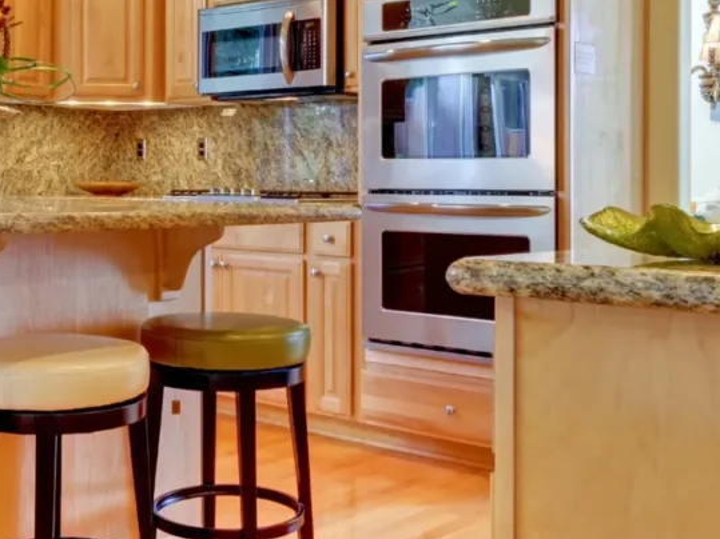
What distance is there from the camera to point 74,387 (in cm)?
208

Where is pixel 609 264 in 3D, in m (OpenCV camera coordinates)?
(0.22, 0.00, 0.97)

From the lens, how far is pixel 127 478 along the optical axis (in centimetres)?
282

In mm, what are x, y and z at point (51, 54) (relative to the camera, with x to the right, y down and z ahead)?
(-1443, -1003, 5212)

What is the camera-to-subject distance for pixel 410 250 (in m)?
4.10

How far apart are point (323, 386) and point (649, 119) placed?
5.19 feet

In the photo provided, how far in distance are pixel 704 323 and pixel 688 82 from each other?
3477 mm

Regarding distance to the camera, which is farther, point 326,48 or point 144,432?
point 326,48

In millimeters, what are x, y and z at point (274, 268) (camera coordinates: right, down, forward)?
(-356, -1, 4599)

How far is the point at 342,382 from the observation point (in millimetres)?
4351

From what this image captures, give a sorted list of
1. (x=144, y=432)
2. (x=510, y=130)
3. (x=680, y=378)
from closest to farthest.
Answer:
(x=680, y=378)
(x=144, y=432)
(x=510, y=130)

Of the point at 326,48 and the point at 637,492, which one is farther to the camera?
the point at 326,48

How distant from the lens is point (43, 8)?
5187 millimetres

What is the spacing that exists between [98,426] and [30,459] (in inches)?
24.5

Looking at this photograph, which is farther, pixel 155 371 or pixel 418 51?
pixel 418 51

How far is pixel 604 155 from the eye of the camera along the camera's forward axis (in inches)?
152

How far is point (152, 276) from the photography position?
285 cm

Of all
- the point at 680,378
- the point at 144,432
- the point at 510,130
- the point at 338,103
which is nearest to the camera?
the point at 680,378

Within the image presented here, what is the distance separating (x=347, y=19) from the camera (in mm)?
4437

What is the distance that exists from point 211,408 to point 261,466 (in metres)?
1.19

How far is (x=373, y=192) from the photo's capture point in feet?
13.9

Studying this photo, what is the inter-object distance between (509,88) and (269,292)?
1380mm

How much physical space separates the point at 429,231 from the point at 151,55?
185 cm
